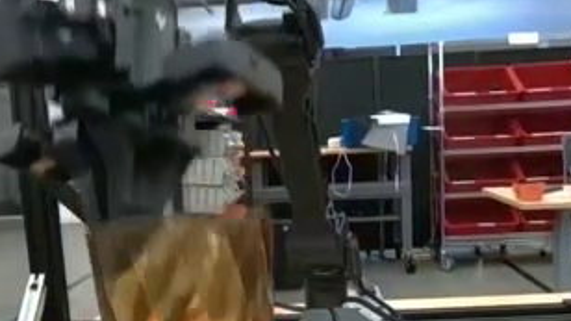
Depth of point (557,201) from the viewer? Close to 2.358 m.
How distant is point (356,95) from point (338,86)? Looks like 0.150 m.
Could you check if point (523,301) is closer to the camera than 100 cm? yes
